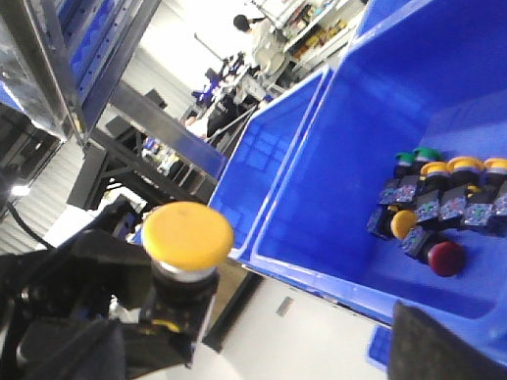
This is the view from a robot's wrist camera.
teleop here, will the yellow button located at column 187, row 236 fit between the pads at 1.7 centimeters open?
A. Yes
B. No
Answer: B
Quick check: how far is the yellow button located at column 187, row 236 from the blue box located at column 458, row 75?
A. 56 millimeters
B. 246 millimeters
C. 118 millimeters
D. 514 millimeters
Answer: D
